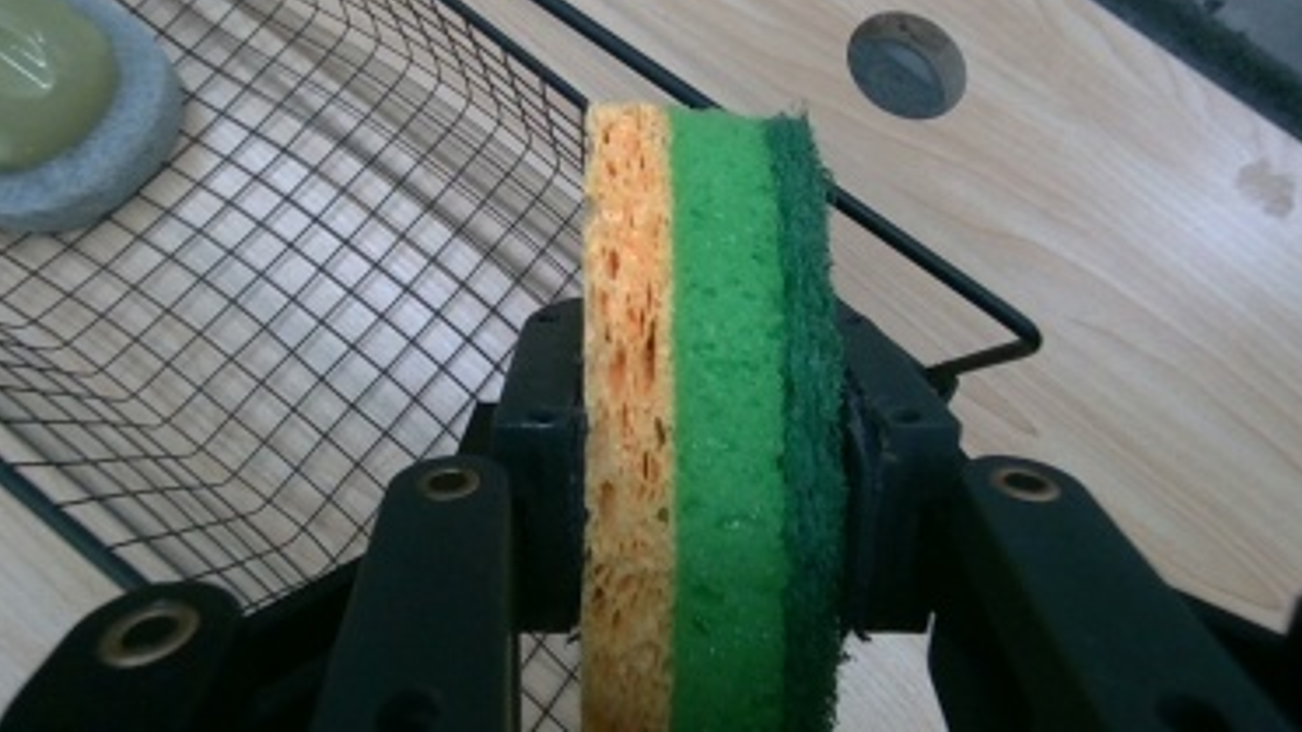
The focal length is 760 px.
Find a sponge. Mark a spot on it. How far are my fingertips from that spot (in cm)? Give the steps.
Where the fingertips would meet: pixel (689, 355), depth: about 11.2 cm
Sponge: pixel (715, 485), depth: about 7.4 cm
Forward = object depth - fingertip depth = 7.4 - 11.2 = -3.8 cm
Right of the fingertips: about 0.0 cm
Down from the fingertips: about 1.0 cm
Straight-line distance = sqrt(forward^2 + right^2 + down^2) = sqrt((-3.8)^2 + 0.0^2 + 1.0^2) = 3.9 cm
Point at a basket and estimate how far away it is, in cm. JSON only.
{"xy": [194, 366], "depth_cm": 23.7}
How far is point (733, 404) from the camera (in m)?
0.075
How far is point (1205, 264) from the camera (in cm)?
29.4
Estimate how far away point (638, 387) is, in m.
0.076
